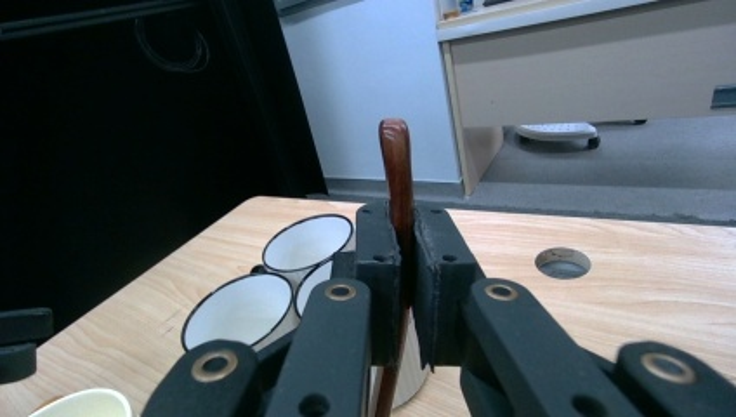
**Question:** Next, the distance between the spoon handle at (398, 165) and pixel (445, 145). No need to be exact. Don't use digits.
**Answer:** One hundred fifty-seven centimetres.

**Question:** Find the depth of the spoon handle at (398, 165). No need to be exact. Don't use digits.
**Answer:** Nine centimetres.

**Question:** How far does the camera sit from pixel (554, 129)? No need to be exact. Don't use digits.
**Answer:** One hundred seventy-nine centimetres.

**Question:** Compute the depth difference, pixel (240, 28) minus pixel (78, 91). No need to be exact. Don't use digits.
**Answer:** Twenty-seven centimetres.

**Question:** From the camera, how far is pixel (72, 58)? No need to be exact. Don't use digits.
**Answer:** One hundred sixteen centimetres.

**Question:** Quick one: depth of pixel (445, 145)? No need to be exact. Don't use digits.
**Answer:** One hundred sixty-one centimetres.

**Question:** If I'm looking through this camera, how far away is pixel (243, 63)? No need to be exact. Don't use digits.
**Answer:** One hundred forty-nine centimetres.

